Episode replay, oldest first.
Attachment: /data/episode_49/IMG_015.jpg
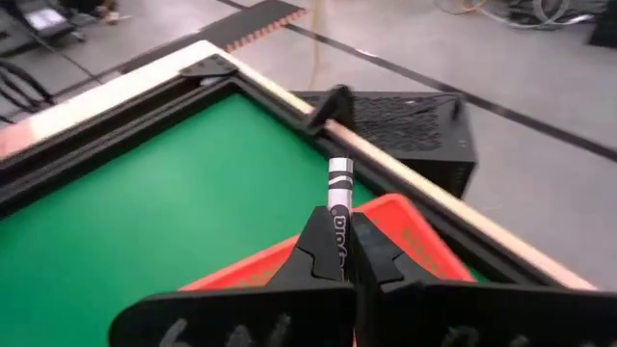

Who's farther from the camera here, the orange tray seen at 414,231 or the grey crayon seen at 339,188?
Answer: orange tray
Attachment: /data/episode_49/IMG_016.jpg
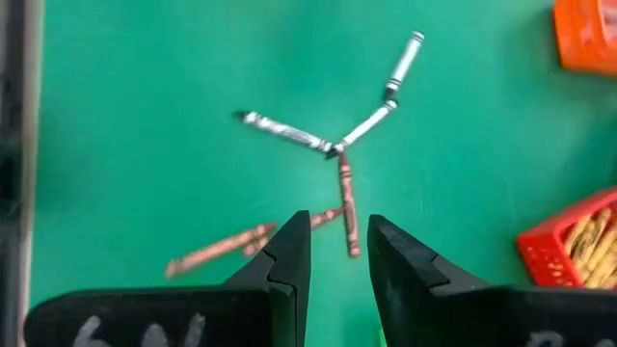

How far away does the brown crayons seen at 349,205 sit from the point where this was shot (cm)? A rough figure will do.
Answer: 28
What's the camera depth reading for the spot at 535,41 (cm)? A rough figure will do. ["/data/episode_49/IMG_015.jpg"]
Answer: 191
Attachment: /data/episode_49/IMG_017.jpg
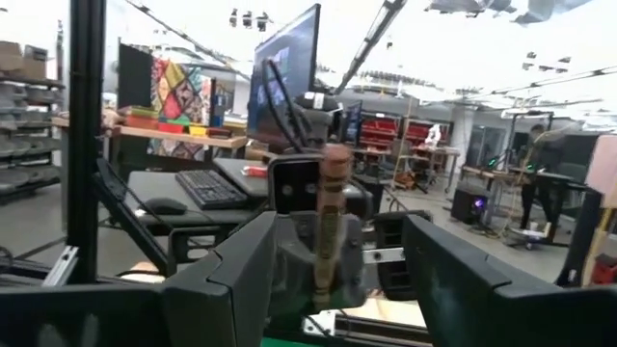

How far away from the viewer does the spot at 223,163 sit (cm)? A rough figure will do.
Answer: 129
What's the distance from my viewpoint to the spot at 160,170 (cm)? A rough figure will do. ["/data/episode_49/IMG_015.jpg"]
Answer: 32
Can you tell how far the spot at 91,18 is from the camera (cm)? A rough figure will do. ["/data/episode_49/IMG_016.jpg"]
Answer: 27
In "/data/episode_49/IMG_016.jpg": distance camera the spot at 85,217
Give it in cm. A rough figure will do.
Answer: 23
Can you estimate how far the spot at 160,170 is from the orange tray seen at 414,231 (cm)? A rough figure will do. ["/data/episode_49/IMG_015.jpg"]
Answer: 26
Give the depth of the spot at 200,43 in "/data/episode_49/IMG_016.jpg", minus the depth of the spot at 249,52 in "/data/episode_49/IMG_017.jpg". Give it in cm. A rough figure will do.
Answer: -452
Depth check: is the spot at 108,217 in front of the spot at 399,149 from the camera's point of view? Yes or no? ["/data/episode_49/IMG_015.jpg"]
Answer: Yes.
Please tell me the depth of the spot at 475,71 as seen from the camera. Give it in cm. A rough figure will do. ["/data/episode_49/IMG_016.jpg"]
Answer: 36
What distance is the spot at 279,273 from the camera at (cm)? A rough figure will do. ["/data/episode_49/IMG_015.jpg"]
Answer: 7
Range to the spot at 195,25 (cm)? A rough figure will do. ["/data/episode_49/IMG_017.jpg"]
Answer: 450
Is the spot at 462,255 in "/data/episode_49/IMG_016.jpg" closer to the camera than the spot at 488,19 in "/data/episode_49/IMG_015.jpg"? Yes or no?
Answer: Yes.
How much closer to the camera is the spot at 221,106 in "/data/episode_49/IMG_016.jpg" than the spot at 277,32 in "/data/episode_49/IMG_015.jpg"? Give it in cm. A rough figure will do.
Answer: 208
